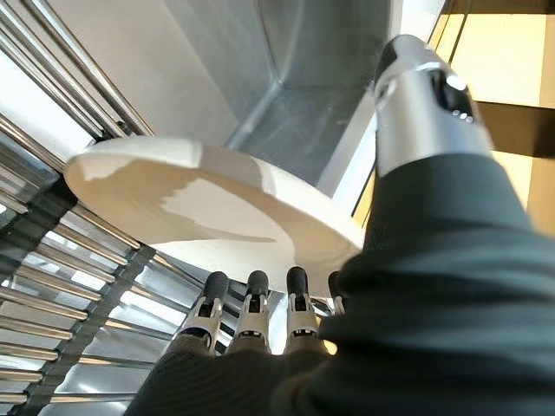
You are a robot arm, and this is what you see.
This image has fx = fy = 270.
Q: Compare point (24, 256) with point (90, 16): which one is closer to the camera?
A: Point (24, 256).
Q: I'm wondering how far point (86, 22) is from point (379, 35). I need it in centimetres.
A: Approx. 40.8 centimetres.
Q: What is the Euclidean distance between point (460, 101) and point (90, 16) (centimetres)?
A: Approx. 40.0 centimetres.
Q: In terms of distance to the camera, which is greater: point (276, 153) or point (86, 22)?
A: Point (276, 153).
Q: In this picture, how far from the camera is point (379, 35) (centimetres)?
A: Approx. 42.9 centimetres.
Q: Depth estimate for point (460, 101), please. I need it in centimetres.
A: Approx. 6.8 centimetres.
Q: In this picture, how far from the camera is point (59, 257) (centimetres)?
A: Approx. 18.8 centimetres.
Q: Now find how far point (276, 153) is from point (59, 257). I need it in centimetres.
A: Approx. 31.7 centimetres.
